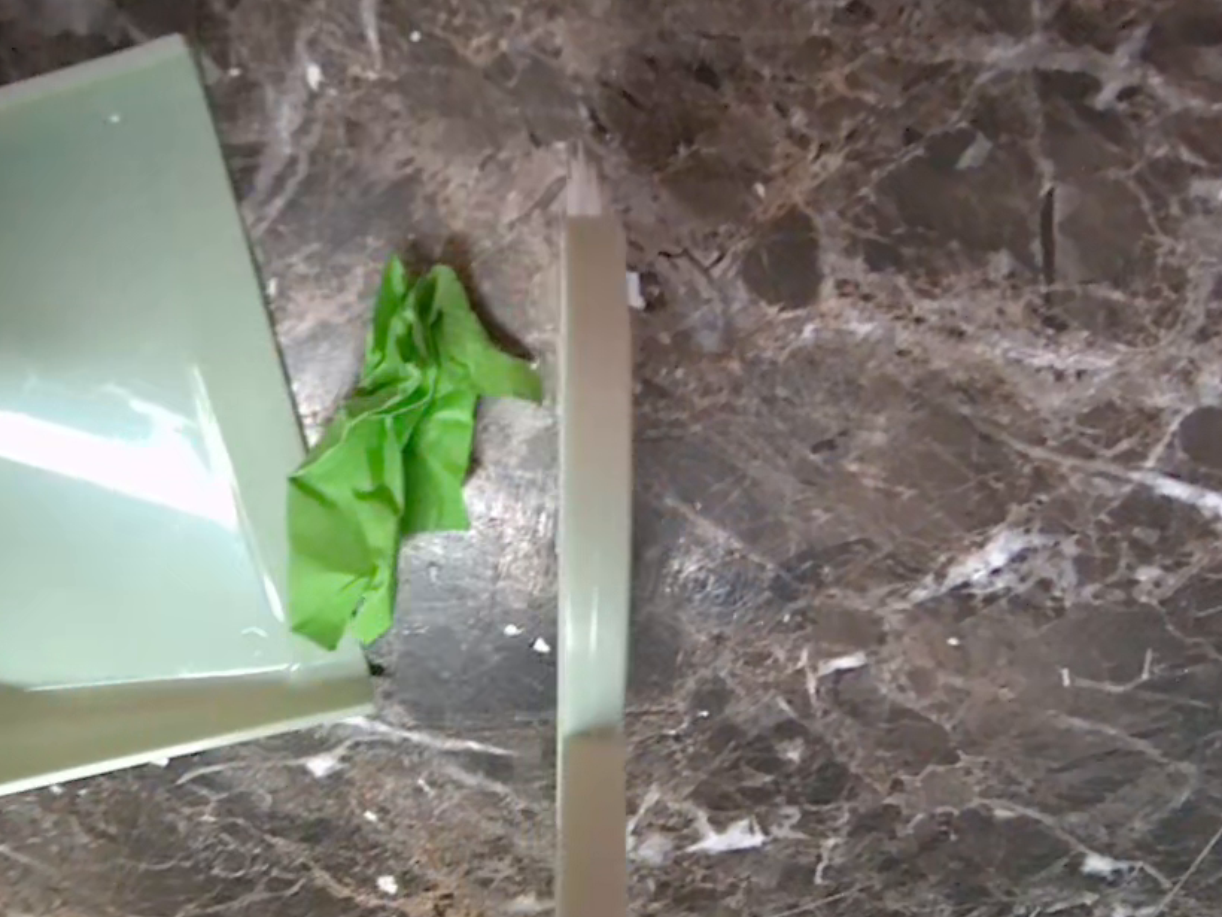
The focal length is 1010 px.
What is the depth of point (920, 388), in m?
0.20
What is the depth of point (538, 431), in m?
0.21
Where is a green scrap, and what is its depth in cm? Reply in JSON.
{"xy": [376, 483], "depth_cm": 20.7}
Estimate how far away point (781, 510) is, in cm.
21.5
